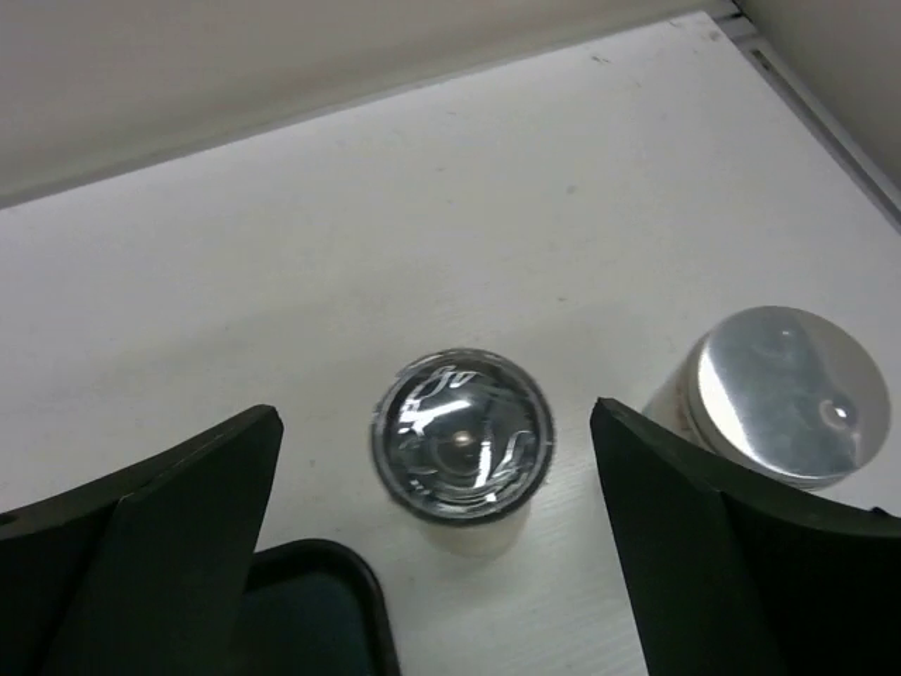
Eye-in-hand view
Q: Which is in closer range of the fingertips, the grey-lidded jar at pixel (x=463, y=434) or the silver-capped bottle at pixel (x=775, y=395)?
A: The grey-lidded jar.
